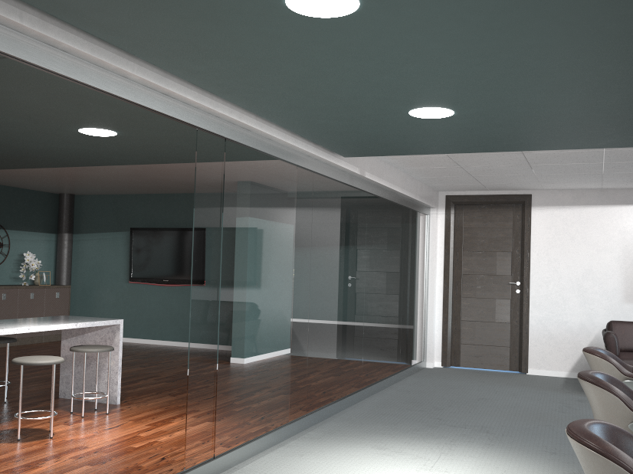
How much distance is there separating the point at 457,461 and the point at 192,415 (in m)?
1.69

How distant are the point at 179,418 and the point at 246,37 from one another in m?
3.39

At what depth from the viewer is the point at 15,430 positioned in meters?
4.64

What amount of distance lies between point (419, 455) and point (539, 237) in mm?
4462

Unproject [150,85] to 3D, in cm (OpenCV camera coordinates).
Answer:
(-76, -69, 313)

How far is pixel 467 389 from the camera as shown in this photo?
6.80 meters

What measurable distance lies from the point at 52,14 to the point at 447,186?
19.9 ft

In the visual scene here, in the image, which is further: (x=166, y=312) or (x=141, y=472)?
(x=166, y=312)

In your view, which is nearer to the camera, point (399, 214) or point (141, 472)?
point (141, 472)

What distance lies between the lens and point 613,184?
7.35 meters

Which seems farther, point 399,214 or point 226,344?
point 399,214

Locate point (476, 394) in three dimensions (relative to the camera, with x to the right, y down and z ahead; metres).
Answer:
(1.54, 1.52, 6.50)

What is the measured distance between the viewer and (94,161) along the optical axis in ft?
19.5

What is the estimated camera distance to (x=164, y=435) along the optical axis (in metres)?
4.62

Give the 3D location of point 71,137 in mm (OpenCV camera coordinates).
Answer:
(-1717, -698, 4824)

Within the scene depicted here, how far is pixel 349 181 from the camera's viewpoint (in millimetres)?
5693

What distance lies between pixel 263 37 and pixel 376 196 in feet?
12.9

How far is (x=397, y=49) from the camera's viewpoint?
270 cm

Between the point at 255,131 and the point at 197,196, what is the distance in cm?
69

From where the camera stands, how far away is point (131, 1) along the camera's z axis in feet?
7.58

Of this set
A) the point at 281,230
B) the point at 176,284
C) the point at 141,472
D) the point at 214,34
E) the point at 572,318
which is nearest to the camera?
the point at 214,34

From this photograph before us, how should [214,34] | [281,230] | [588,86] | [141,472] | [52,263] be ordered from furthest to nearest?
[52,263], [281,230], [141,472], [588,86], [214,34]

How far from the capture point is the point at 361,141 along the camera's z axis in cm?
460
